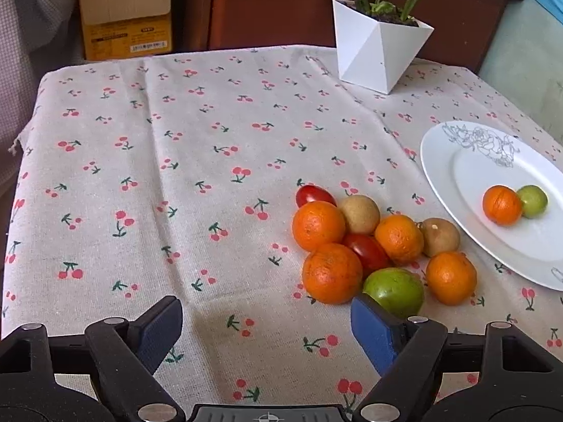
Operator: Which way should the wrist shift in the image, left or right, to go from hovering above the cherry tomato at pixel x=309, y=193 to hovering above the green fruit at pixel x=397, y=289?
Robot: right
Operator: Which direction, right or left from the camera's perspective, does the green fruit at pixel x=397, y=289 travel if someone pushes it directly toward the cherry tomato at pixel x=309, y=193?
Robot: left
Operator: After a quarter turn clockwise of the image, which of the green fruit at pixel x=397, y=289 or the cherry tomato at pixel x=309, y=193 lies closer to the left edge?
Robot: the green fruit
